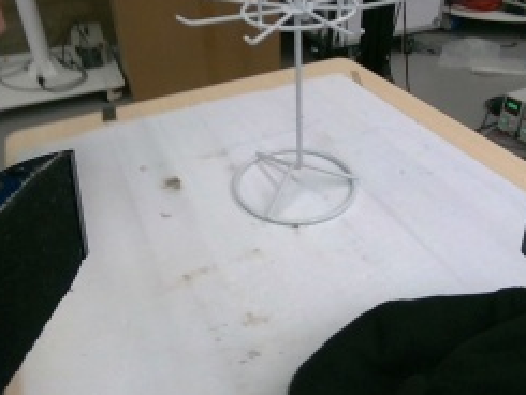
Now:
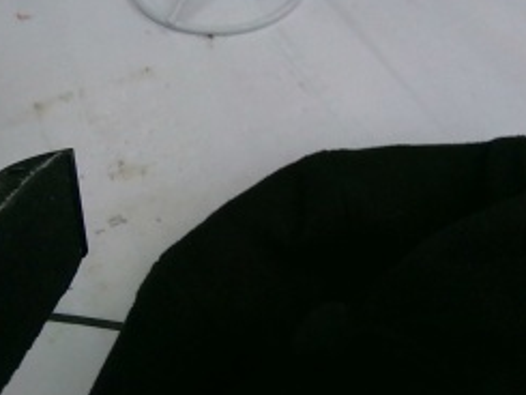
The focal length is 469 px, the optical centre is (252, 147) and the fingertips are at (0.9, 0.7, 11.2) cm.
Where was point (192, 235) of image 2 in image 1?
[316, 355]
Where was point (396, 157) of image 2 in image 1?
[437, 303]
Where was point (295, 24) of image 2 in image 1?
[353, 216]
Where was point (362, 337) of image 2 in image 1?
[434, 391]
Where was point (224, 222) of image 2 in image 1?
[334, 347]
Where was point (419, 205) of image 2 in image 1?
[456, 331]
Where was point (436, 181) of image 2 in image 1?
[465, 316]
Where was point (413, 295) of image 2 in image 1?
[458, 370]
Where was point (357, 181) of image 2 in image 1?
[415, 318]
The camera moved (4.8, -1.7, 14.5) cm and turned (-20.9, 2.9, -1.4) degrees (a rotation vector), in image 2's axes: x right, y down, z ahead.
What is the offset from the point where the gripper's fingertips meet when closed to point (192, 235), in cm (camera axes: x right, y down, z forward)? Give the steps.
In image 1: (316, 355)
Lens distortion: small
Without the rotation = (316, 355) rotated by (20.9, -2.9, 1.4) degrees = (285, 172)
Disparity in x = 285 - 192 = 93 px
Pixels from centre = 285 - 252 = 33 px
Depth = (focal length * move right - pixels from centre * move ahead) / disparity = (469 * 4.8 - 33 * 14.5) / 93 = (2251.2 - 478.5) / 93 = 1772.7 / 93 = 19.1 cm
Right of the camera = (x - centre x) * depth / focal length = (192 - 252) * 19.1 / 469 = -2.4 cm
Down from the camera = (y - centre y) * depth / focal length = (235 - 147) * 19.1 / 469 = 3.6 cm
From the fingertips = (right, down, depth) - fingertips = (-2.4, 3.6, 19.1) - (0.9, 0.7, 11.2) = (-3.3, 2.9, 7.9) cm
Between the fingers? no
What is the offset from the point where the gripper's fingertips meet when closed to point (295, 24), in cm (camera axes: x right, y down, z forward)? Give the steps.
In image 1: (353, 216)
Lens distortion: small
Without the rotation = (353, 216) rotated by (20.9, -2.9, 1.4) degrees = (330, 45)
Disparity in x = 330 - 295 = 35 px
Pixels from centre = 330 - 252 = 78 px
Depth = (focal length * move right - pixels from centre * move ahead) / disparity = (469 * 4.8 - 78 * 14.5) / 35 = (2251.2 - 1131) / 35 = 1120.2 / 35 = 32.0 cm
Right of the camera = (x - centre x) * depth / focal length = (295 - 252) * 32.0 / 469 = 2.9 cm
Down from the camera = (y - centre y) * depth / focal length = (24 - 147) * 32.0 / 469 = -8.4 cm
From the fingertips = (right, down, depth) - fingertips = (2.9, -8.4, 32.0) - (0.9, 0.7, 11.2) = (2.0, -9.1, 20.8) cm
Between the fingers? no
